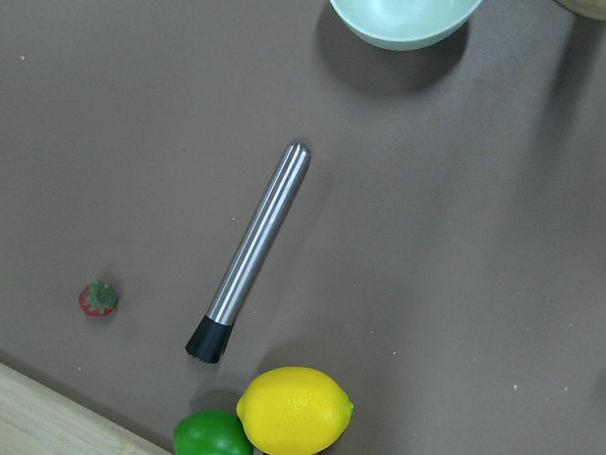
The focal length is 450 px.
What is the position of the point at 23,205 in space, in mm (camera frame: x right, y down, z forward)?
(-289, -22, 471)

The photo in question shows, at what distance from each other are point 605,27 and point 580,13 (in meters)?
0.023

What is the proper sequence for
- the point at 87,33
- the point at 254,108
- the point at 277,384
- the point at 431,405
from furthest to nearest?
the point at 87,33 → the point at 254,108 → the point at 431,405 → the point at 277,384

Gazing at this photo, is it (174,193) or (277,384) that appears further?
(174,193)

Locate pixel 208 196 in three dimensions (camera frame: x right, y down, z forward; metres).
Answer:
(-0.089, -0.030, 0.429)

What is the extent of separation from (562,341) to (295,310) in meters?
0.217

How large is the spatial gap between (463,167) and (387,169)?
0.207ft

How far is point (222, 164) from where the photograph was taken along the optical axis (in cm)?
42.9

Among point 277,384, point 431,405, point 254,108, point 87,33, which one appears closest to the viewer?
point 277,384

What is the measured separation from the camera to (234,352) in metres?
0.409

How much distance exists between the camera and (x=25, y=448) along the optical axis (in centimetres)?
42.6

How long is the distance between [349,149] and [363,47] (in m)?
0.095

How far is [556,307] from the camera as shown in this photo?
0.359 metres

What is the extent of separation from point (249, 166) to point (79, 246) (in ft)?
0.626

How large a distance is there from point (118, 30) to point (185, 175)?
173 mm

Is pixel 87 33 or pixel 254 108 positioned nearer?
pixel 254 108

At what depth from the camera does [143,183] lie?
0.444m

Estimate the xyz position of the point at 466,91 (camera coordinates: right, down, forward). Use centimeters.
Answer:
(14.0, -11.7, 39.0)

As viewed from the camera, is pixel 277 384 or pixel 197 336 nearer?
pixel 277 384

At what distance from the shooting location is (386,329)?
0.384 metres

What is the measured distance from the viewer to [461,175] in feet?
1.260

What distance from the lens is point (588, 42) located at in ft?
1.226

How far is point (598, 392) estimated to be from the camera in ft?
1.138
